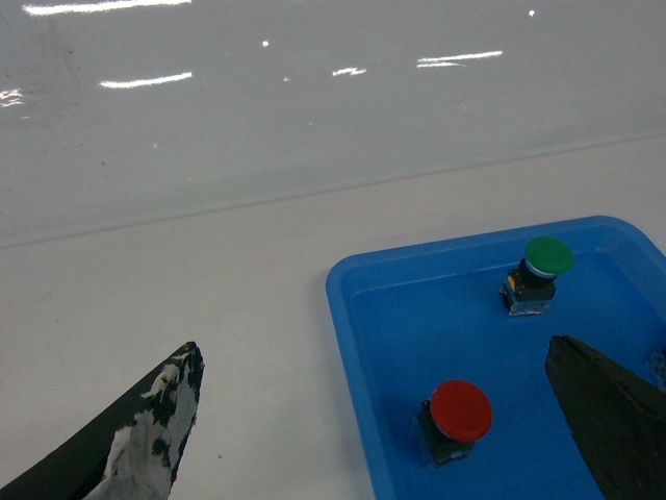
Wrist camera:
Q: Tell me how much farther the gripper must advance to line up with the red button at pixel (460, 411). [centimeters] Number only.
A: 10.3
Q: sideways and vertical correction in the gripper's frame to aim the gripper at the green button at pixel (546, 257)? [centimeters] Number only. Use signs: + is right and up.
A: (16.1, -10.4)
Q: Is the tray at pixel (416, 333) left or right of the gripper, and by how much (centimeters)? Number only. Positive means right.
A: 6.0
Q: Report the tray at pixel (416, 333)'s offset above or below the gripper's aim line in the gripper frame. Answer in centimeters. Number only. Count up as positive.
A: -18.2
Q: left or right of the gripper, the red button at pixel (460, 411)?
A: right
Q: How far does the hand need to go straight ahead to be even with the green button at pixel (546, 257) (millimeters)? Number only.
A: 223
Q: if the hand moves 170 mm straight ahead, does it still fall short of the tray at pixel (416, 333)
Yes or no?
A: Yes
